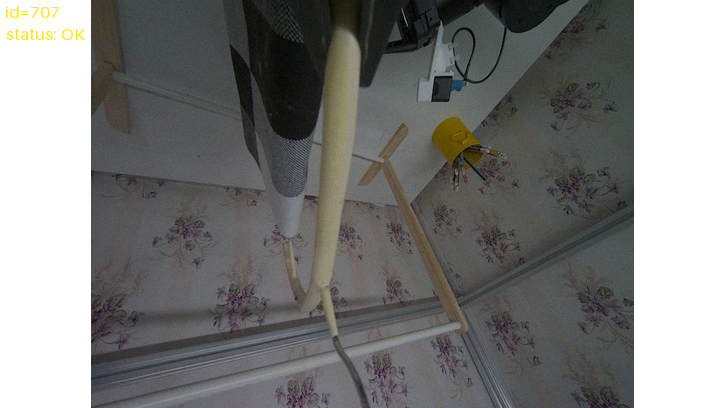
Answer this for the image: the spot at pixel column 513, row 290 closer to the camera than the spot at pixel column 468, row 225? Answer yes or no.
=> yes
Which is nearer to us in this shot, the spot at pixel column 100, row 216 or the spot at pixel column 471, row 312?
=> the spot at pixel column 100, row 216
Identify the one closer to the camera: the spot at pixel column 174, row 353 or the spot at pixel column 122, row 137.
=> the spot at pixel column 174, row 353
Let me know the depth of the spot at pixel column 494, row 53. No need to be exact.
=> ~22 inches
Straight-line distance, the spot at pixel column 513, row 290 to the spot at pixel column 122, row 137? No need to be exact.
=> ~39 inches
